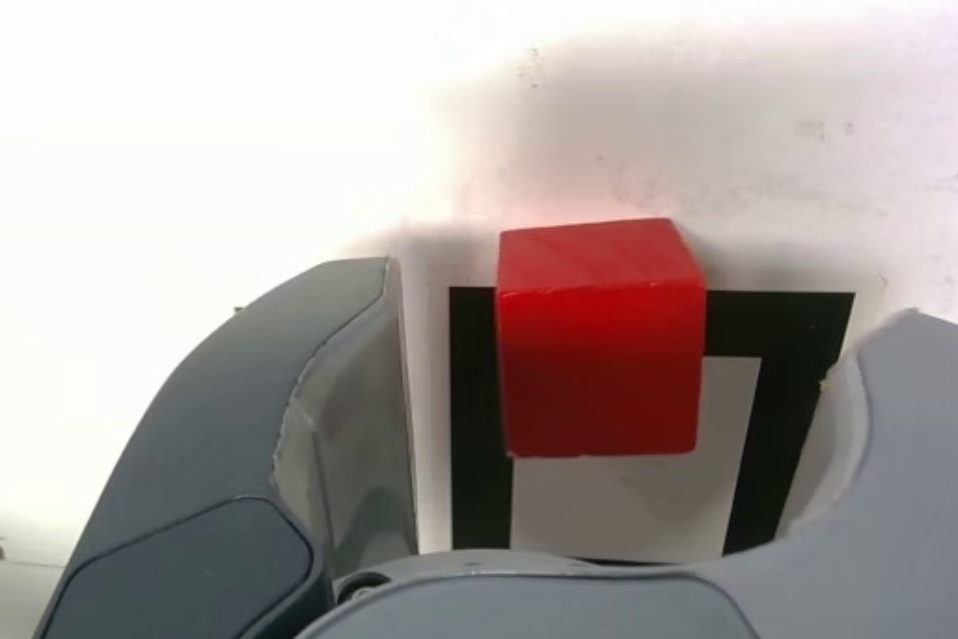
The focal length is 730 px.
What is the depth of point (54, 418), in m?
0.227
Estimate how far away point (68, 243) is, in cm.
19.9
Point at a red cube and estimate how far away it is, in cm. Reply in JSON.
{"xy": [602, 302], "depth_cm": 13.9}
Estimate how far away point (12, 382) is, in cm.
22.3
